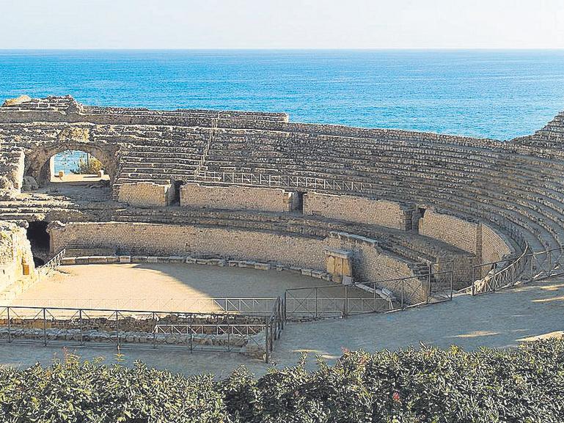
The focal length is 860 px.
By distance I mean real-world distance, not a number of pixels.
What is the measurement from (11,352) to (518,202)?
15.7 metres

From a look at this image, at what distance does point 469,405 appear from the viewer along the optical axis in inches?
405

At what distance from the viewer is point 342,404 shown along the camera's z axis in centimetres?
1064

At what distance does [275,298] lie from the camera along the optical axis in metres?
24.9

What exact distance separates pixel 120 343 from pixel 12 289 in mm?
9055

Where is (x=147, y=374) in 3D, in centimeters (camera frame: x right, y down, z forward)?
(-177, 215, 1130)

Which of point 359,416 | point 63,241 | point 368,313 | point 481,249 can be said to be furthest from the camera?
point 63,241

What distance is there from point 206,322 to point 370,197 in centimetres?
998

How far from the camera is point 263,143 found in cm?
3377

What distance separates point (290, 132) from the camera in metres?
34.3

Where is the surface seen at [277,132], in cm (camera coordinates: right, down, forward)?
(-17, -318, 3445)

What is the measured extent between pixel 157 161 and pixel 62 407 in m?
23.5

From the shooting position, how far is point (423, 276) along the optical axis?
23.3m

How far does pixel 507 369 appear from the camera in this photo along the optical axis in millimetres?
11138

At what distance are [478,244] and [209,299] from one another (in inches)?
320

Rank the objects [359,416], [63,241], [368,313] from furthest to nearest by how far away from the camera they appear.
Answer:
[63,241] > [368,313] > [359,416]

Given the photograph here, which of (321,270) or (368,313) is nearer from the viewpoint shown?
(368,313)

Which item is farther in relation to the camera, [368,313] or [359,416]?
[368,313]

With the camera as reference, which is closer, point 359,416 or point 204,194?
point 359,416

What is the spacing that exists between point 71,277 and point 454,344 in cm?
1608

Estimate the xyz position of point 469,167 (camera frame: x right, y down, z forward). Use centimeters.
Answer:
(644, -151, 2927)

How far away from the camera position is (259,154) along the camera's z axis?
33118 millimetres

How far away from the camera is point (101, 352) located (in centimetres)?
1730
